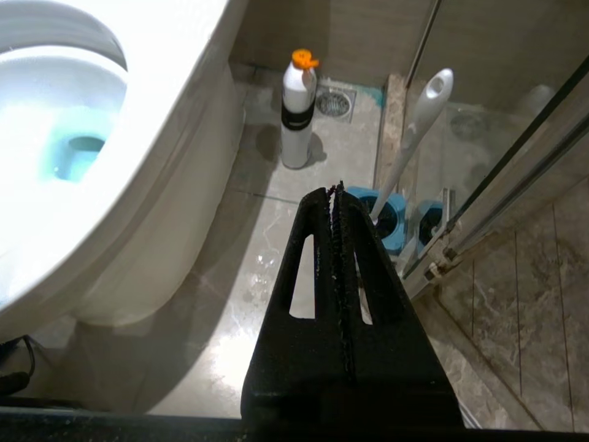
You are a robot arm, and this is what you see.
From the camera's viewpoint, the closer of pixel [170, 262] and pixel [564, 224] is pixel [170, 262].
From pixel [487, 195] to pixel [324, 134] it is 58.0 centimeters.
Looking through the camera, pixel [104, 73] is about 51.3 centimeters away.
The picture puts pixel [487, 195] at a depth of 34.6 centimeters.
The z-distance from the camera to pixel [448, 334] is 67.2 centimeters.
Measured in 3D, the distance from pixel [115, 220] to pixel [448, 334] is 56.1 centimeters.
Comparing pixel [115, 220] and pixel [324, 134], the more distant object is pixel [324, 134].
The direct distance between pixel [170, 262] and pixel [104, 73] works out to 29.7 centimeters.
